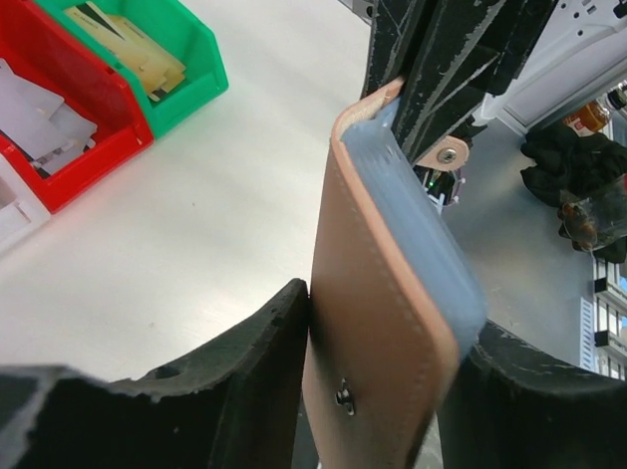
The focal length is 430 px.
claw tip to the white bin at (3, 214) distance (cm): 34.6
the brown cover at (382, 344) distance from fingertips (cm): 5.9
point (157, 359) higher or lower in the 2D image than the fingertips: lower
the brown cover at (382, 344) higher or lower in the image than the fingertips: lower
